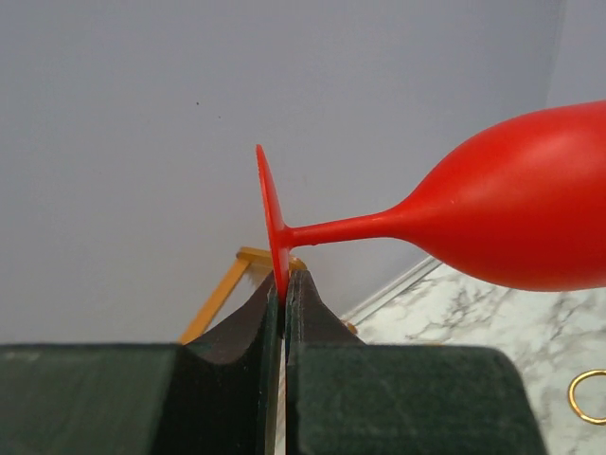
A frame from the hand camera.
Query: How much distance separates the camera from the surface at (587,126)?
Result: It's 0.127m away.
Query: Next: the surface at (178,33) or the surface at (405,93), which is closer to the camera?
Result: The surface at (178,33) is closest.
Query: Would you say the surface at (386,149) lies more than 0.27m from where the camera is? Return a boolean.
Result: true
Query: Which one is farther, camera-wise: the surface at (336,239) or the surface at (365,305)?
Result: The surface at (365,305), by depth.
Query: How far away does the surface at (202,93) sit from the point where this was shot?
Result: I'd say 0.422m.
